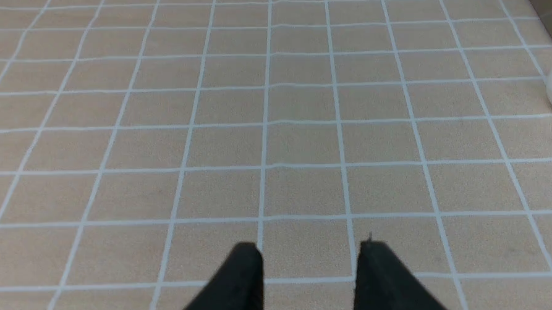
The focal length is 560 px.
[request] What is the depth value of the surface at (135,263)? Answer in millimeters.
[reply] 285 millimeters
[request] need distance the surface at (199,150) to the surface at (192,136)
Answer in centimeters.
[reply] 1.5 centimeters
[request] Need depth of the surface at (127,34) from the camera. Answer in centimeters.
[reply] 44.1 centimeters
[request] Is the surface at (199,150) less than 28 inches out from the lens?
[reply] yep
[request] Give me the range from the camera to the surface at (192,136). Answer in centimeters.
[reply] 35.4 centimeters
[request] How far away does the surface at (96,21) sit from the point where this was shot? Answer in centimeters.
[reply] 45.7 centimeters
